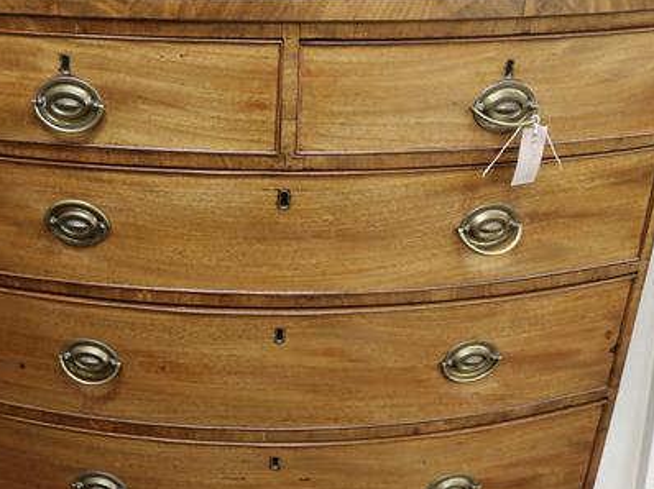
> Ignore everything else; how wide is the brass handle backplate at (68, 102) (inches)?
3.0 inches.
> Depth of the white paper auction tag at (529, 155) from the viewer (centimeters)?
193.6 centimeters.
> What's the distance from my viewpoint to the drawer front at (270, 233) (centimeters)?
196.7 centimeters.
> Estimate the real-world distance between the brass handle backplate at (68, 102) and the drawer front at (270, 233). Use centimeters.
28.7 centimeters.
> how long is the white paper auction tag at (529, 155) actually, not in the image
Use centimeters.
7.4 centimeters.
